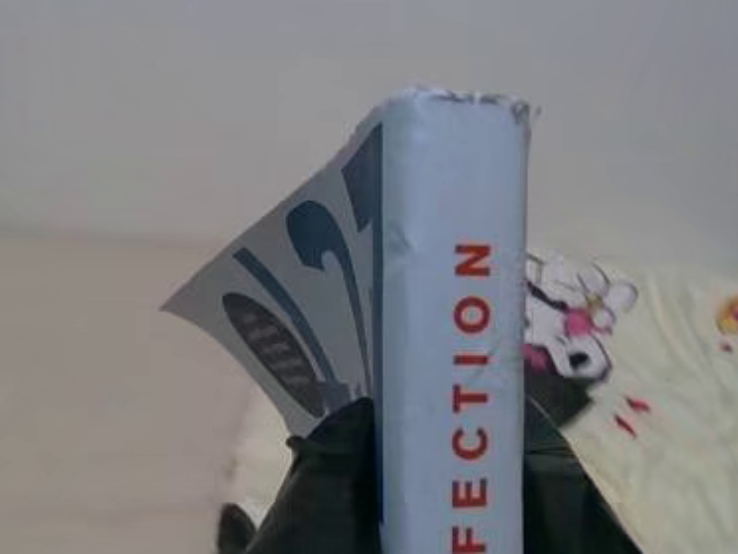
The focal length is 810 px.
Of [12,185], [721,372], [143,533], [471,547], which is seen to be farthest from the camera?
[12,185]

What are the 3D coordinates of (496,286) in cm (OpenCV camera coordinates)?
(1.1, 0.1, 7.3)

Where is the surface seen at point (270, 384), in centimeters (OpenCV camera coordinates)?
(-2.2, 2.4, 18.1)

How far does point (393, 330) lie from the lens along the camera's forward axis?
2.83 inches

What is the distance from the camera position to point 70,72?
2.826ft

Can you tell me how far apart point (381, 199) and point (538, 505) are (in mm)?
31

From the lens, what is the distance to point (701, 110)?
0.861 meters

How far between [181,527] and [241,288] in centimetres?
41.1

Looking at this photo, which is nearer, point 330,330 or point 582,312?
point 330,330

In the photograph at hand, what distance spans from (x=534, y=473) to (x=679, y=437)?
583 mm

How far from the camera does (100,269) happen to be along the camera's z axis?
0.856 metres

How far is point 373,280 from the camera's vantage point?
7.6 cm

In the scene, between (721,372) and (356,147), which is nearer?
(356,147)

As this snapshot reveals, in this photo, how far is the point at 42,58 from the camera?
858mm

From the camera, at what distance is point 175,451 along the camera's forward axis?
598 mm

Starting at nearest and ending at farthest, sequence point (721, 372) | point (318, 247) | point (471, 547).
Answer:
point (471, 547)
point (318, 247)
point (721, 372)

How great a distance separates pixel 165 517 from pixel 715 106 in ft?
2.229

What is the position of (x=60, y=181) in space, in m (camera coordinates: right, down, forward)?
(-0.346, -0.107, 0.908)

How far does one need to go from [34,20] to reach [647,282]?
0.671 metres

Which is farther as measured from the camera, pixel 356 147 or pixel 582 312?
pixel 582 312

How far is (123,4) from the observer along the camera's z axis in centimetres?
84.0

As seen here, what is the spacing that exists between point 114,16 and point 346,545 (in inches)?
34.15

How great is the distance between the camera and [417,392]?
0.071m
